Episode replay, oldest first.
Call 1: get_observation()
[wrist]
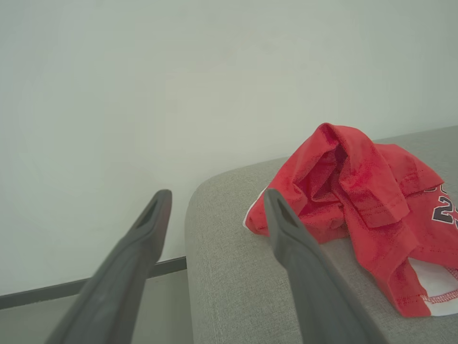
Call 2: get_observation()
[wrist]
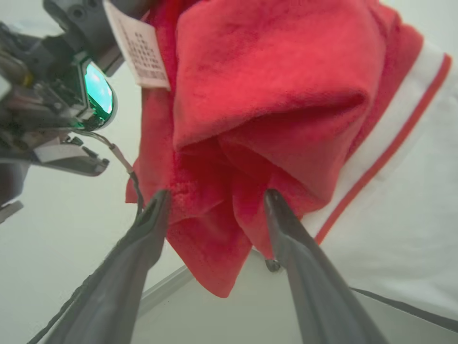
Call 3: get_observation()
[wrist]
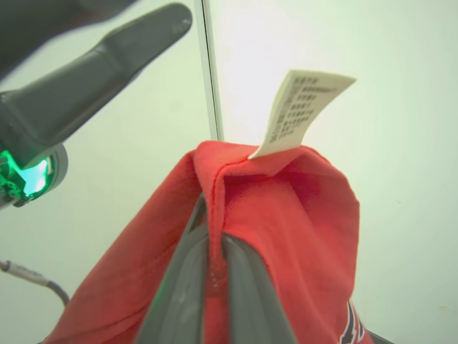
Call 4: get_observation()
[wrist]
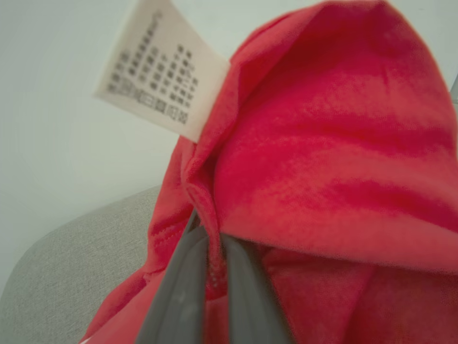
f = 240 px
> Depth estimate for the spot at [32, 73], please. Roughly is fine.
roughly 26 cm
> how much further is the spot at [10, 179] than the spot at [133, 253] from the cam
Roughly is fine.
roughly 11 cm
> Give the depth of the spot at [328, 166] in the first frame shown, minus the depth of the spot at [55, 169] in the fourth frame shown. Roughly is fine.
-8 cm
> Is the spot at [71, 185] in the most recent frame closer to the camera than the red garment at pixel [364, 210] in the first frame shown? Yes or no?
no
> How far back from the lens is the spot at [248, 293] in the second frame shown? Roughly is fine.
roughly 82 cm
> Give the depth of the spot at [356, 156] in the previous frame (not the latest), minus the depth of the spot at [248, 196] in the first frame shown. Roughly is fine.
16 cm
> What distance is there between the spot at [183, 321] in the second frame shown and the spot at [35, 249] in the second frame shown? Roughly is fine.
roughly 49 cm
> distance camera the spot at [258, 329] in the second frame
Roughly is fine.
roughly 67 cm
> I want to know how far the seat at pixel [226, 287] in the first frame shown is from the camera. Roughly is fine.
roughly 25 cm
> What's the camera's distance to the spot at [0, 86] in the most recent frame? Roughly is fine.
roughly 25 cm
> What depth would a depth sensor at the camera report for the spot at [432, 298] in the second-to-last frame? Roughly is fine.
roughly 47 cm
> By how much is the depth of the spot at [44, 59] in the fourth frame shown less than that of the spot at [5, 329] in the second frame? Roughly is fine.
21 cm
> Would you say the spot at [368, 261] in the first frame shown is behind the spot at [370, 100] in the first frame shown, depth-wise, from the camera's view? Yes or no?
no
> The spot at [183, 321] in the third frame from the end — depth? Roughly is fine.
roughly 75 cm
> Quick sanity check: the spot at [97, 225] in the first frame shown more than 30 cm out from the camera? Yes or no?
yes
